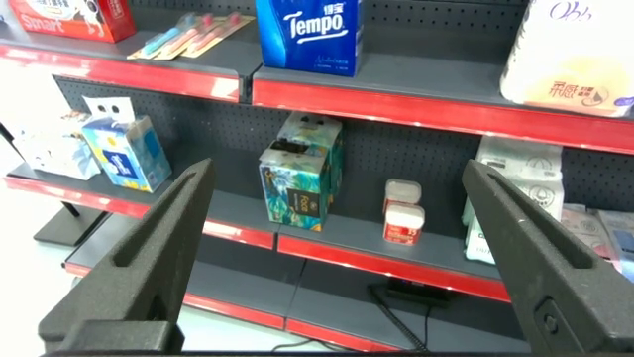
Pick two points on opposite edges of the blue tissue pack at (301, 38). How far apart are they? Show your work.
True size: about 15.6 cm
Edges: (261, 38), (362, 38)
Size in pixels = 362 - 261 = 101 px
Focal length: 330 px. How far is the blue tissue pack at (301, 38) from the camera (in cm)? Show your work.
Distance from the camera = focal length * true size / size in pixels = 330 * 15.6 / 101 = 51.0 cm
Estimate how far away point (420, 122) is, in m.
0.467
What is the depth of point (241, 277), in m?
1.032
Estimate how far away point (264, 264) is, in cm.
107.2
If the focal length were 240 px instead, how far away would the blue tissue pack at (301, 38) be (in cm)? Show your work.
Distance from the camera = focal length * true size / size in pixels = 240 * 15.6 / 101 = 37.1 cm
